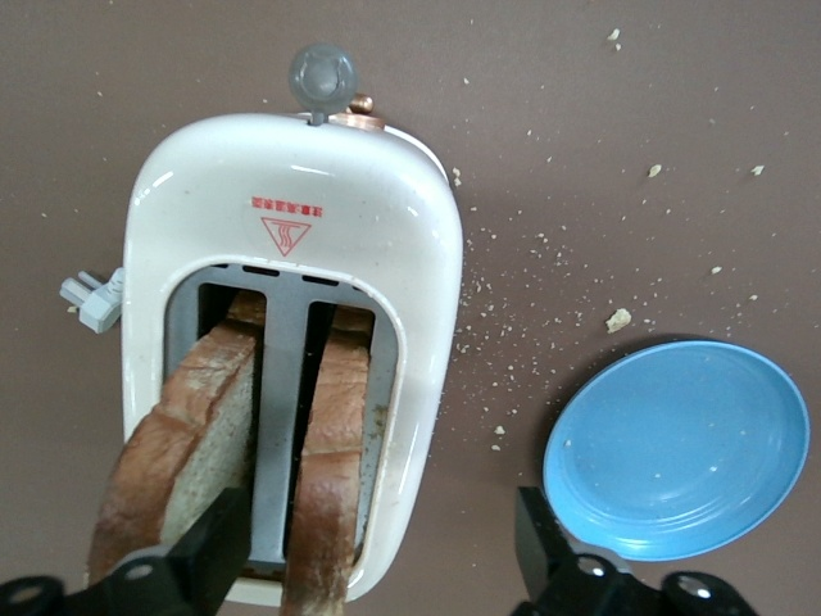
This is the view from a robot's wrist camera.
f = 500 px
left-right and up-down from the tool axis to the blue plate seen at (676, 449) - right 0.219 meters / down 0.067 meters
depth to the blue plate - 0.394 meters
